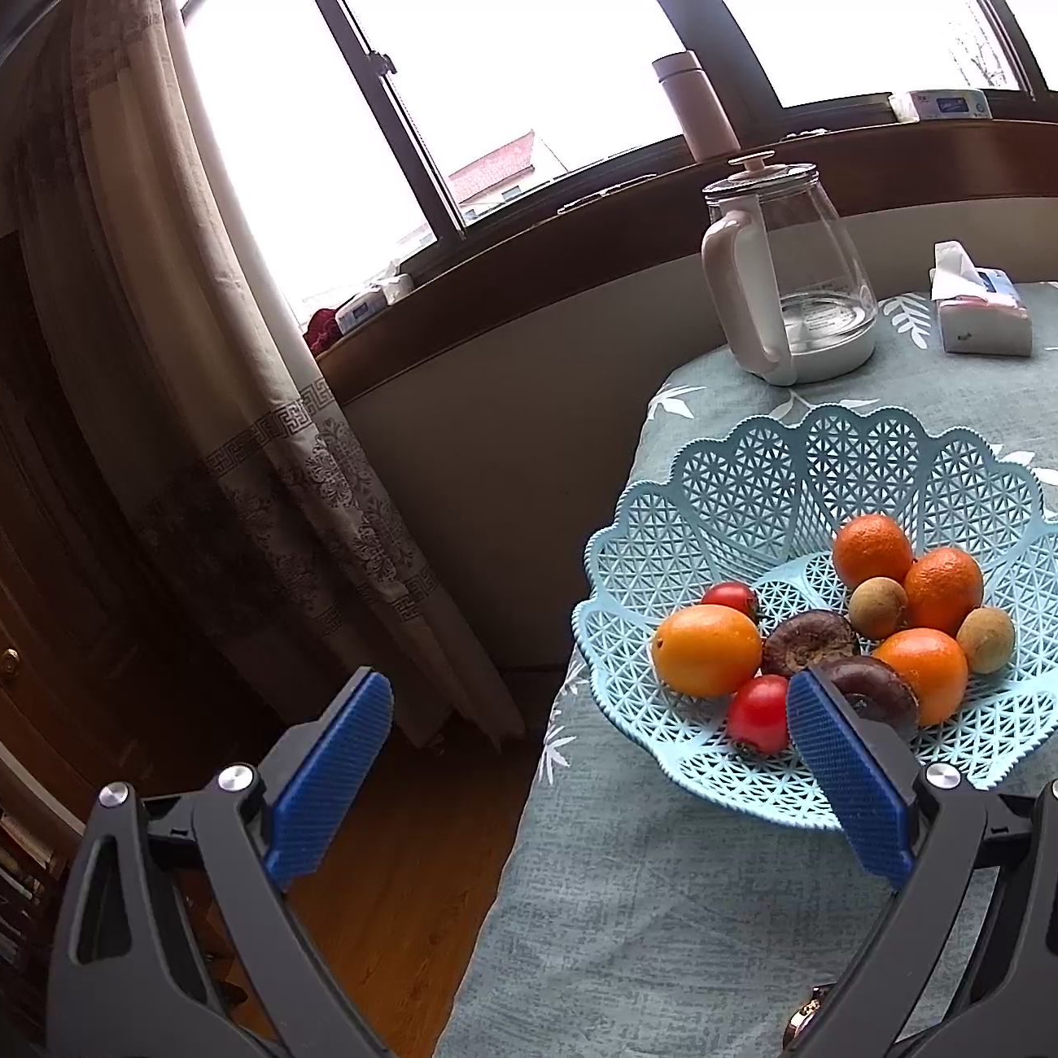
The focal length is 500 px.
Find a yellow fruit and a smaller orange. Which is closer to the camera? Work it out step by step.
Yellow fruit: pixel (705, 652), depth ≈ 17.9 cm
Smaller orange: pixel (926, 659), depth ≈ 14.2 cm
Comparison: 14.2 < 17.9
Closer to the camera: smaller orange
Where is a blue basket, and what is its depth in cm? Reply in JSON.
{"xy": [754, 504], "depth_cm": 26.0}
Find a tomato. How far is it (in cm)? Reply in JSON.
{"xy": [754, 721], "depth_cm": 15.8}
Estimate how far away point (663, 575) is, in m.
0.239
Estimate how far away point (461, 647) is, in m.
0.984
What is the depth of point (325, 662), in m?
1.175
